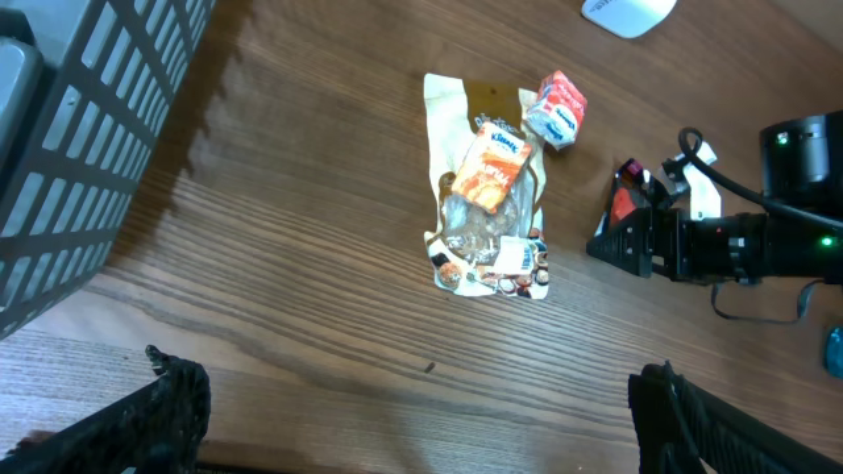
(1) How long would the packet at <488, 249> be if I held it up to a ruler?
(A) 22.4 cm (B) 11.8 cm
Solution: A
